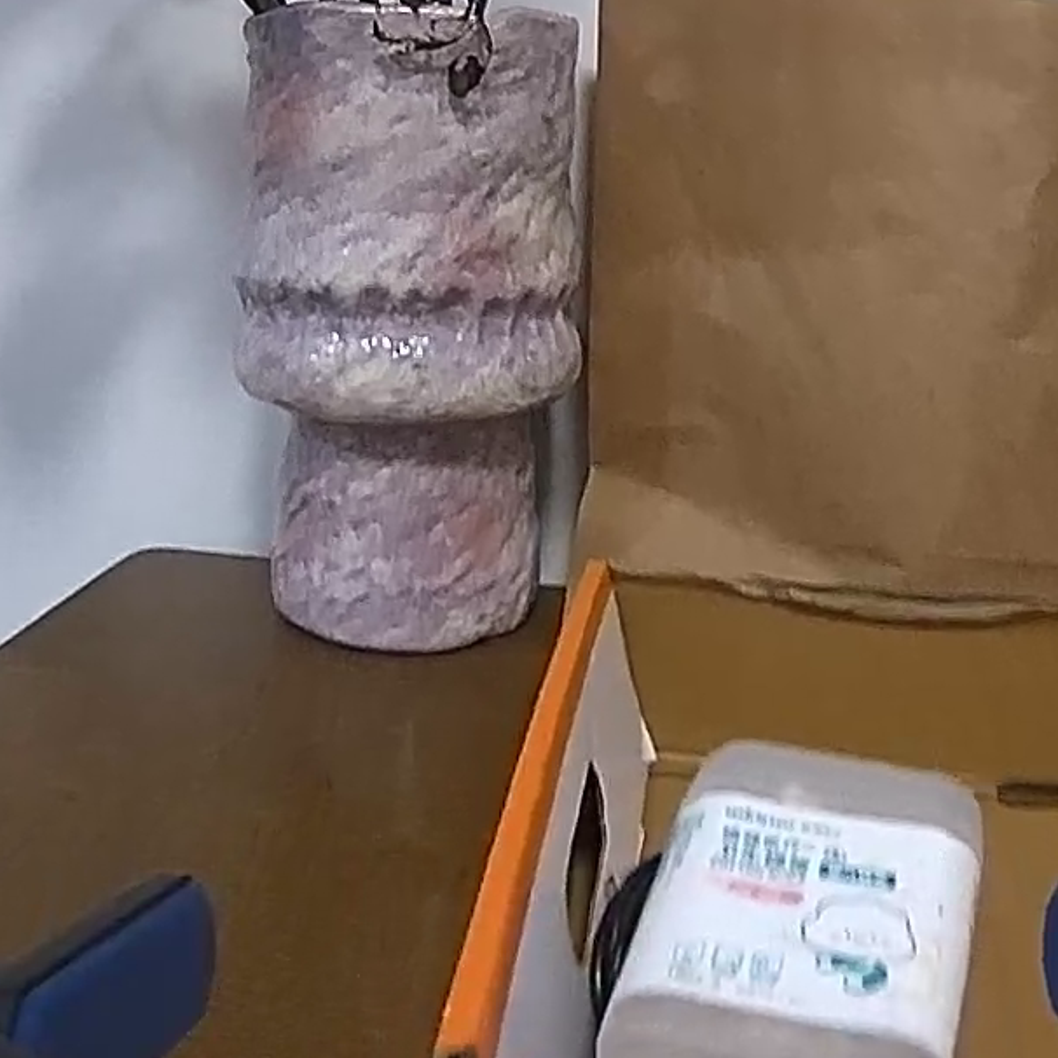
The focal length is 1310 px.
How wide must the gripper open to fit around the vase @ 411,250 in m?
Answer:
0.127 m
